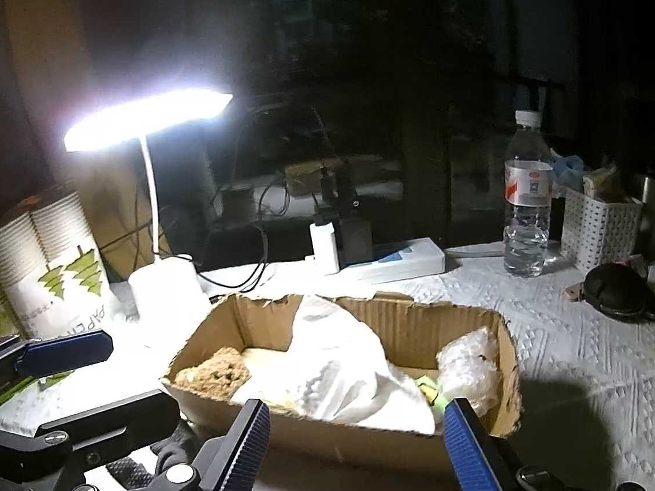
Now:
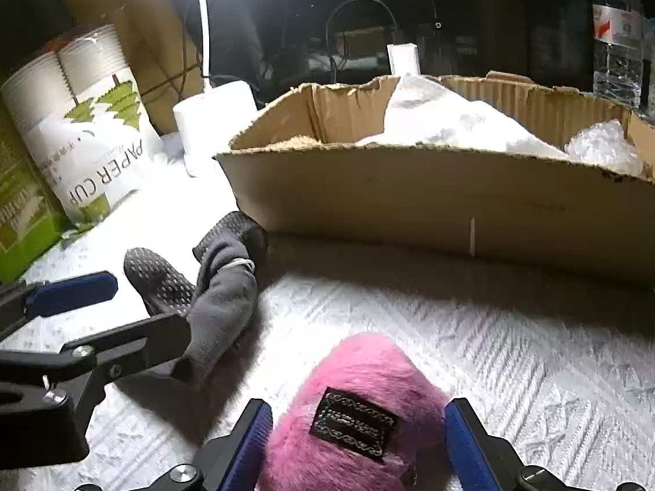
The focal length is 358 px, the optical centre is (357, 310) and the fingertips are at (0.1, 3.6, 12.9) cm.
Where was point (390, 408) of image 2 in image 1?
out of view
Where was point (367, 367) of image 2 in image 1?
out of view
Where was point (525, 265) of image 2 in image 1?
[381, 471]
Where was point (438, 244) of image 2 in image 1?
[318, 455]
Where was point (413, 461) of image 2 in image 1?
out of view
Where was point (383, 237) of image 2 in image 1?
[281, 446]
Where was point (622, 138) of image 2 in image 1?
[484, 349]
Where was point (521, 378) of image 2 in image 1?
out of view
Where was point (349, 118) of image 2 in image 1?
[266, 323]
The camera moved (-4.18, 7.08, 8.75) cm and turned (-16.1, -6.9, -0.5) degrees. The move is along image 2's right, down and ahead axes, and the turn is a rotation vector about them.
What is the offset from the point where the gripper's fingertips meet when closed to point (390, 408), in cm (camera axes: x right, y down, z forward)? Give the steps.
In image 1: out of view, so can't triangulate
Depth: about 10.9 cm
Right of the camera = (x - centre x) * depth / focal length = (390 - 357) * 10.9 / 358 = 1.0 cm
Down from the camera = (y - centre y) * depth / focal length = (408 - 310) * 10.9 / 358 = 3.0 cm
Offset = (right, down, depth) - fingertips = (1.0, 3.0, 10.9) - (0.1, 3.6, 12.9) = (0.9, -0.6, -2.0) cm
Between the fingers? maybe
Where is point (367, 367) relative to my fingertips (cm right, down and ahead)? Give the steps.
In image 1: out of view, so can't triangulate
Depth: about 11.8 cm
Right of the camera = (x - centre x) * depth / focal length = (367 - 357) * 11.8 / 358 = 0.3 cm
Down from the camera = (y - centre y) * depth / focal length = (367 - 310) * 11.8 / 358 = 1.9 cm
Offset = (right, down, depth) - fingertips = (0.3, 1.9, 11.8) - (0.1, 3.6, 12.9) = (0.2, -1.7, -1.1) cm
Between the fingers? no
